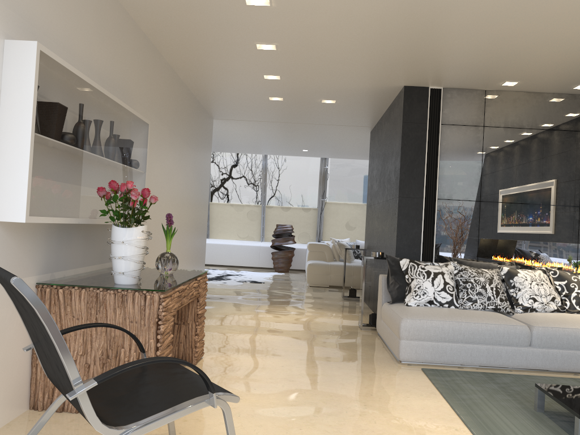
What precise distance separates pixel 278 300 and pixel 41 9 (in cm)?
580

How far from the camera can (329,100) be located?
6768 millimetres

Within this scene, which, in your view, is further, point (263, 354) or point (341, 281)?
point (341, 281)

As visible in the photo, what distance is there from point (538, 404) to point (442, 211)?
9.18 ft

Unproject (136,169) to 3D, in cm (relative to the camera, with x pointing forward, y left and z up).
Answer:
(417, 127, 40)

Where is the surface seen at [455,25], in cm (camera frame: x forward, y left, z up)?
(414, -137, 158)

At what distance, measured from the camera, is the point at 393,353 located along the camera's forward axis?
476 centimetres

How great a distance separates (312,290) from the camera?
9.42 m

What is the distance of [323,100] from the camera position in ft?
22.3

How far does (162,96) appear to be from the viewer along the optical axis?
17.7ft

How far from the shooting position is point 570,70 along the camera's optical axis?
5061mm

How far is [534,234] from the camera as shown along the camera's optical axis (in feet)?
19.1

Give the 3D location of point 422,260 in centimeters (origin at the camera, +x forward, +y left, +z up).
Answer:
(586, -155, -51)

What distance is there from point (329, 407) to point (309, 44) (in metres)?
3.23

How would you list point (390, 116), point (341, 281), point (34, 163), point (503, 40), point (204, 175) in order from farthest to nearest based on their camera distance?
point (341, 281) > point (204, 175) > point (390, 116) > point (503, 40) > point (34, 163)

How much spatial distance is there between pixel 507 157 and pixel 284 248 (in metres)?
8.09

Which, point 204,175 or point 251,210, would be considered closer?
point 204,175

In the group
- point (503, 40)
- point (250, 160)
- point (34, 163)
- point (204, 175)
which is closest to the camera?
point (34, 163)

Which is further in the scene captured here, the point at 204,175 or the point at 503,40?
the point at 204,175

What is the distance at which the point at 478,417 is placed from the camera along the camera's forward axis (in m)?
3.23

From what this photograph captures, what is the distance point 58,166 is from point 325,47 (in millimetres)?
2884

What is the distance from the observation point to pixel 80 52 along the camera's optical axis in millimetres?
3406

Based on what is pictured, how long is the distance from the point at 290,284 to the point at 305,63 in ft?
19.0
